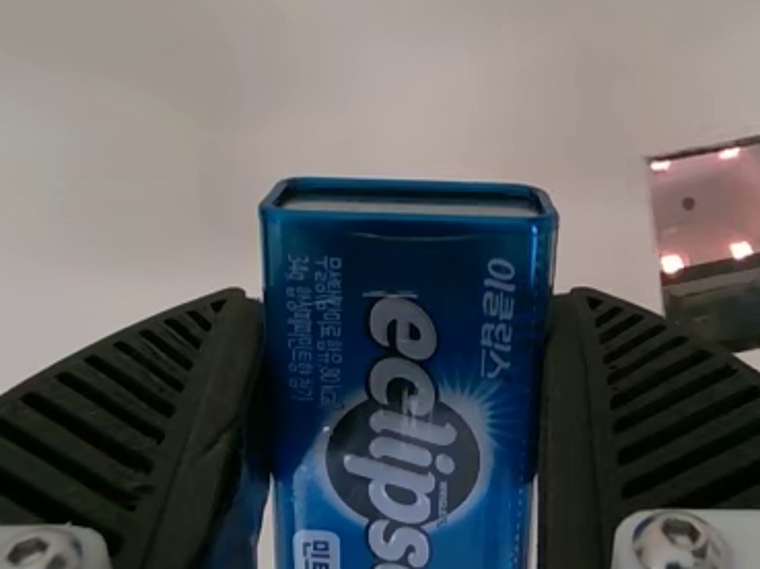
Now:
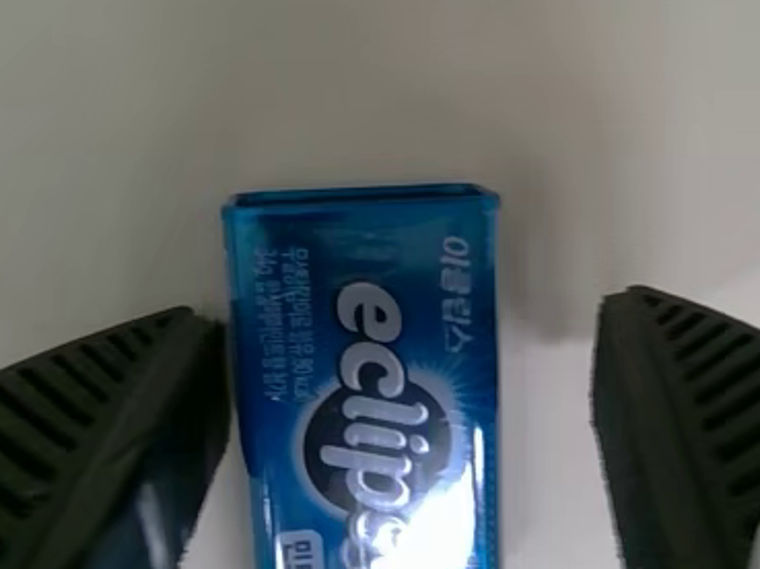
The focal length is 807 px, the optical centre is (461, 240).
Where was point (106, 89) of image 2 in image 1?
out of view
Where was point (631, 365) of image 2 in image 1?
on the gripper
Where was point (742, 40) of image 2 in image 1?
out of view
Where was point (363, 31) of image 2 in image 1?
out of view
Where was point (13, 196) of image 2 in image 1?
out of view
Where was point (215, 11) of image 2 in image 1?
out of view
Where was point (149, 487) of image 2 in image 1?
on the gripper
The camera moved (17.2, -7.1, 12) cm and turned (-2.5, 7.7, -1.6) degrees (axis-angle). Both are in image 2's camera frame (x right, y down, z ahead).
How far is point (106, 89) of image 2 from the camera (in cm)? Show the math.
Match in image 1: out of view, so can't triangulate
Depth by eye ≈ 10.6 cm
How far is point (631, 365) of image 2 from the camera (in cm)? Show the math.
Match in image 1: it moves with the camera, so can't triangulate
Depth by eye ≈ 10.0 cm
